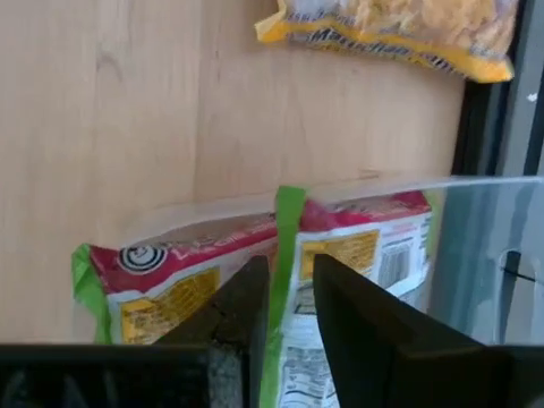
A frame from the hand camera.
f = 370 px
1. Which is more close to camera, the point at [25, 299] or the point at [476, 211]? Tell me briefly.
Closer: the point at [25, 299]
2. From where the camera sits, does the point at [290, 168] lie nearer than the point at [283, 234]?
No
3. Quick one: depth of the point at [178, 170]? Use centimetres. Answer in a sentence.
The depth is 18.2 cm.
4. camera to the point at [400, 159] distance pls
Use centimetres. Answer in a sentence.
Its depth is about 22.1 cm.
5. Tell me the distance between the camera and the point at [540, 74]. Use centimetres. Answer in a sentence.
It's roughly 21.5 cm from the lens.
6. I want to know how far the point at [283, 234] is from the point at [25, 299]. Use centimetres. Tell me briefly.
approx 13.9 cm
